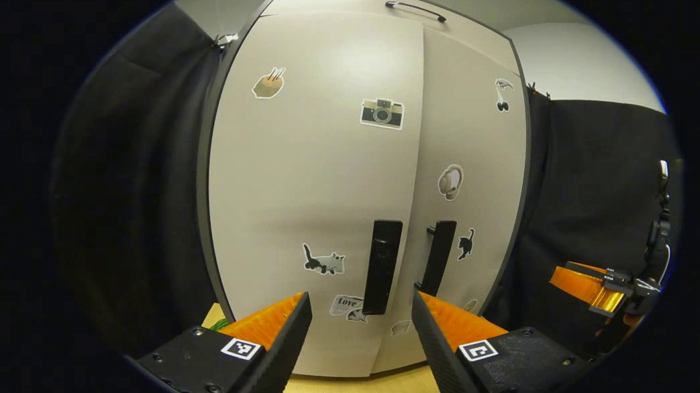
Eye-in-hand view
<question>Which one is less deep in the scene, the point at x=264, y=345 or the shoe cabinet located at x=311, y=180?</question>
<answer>The point at x=264, y=345.</answer>
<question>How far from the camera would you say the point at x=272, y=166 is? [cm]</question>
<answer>Roughly 18.0 cm.</answer>
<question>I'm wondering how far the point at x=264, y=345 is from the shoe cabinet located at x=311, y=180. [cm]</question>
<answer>Roughly 14.9 cm.</answer>
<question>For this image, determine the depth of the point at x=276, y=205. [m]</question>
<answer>Roughly 0.186 m.</answer>
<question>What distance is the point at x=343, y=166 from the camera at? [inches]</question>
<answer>Roughly 7.3 in.</answer>
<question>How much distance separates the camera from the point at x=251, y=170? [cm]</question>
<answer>Roughly 17.8 cm.</answer>
